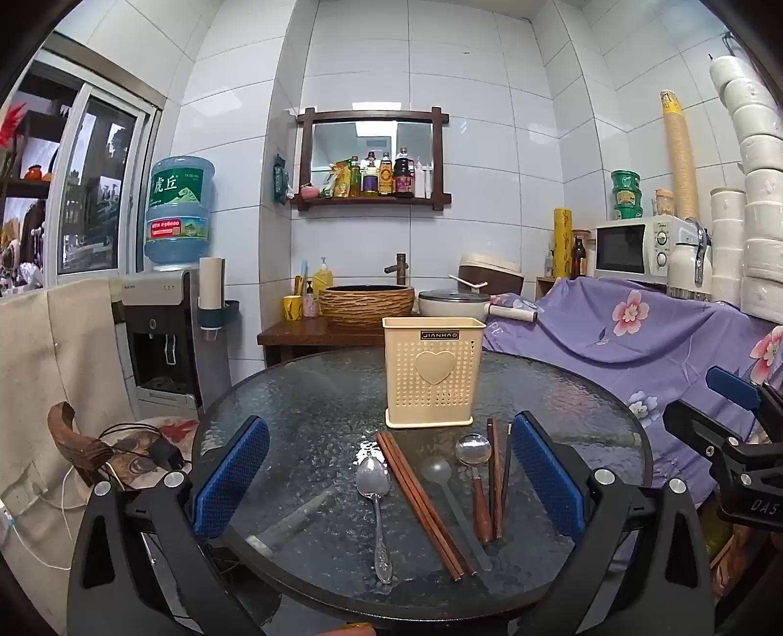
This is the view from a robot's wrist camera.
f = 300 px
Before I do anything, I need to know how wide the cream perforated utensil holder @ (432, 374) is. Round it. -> roughly 13 centimeters
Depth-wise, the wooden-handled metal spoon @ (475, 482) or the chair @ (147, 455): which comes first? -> the wooden-handled metal spoon
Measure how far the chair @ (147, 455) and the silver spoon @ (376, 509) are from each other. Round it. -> roughly 48 centimeters
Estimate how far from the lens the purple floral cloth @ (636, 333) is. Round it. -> roughly 71 centimeters
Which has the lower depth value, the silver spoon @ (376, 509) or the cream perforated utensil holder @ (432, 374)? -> the silver spoon
